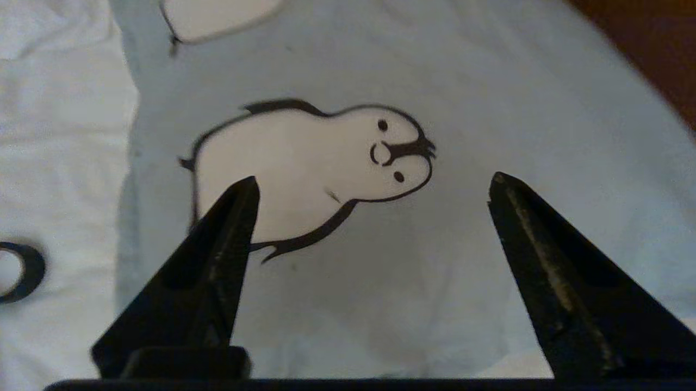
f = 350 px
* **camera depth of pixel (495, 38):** 30.3cm
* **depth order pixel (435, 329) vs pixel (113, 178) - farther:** Pixel (113, 178)
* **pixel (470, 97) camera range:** 28.8cm
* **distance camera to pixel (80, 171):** 36.7cm
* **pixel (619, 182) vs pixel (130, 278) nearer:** Pixel (619, 182)
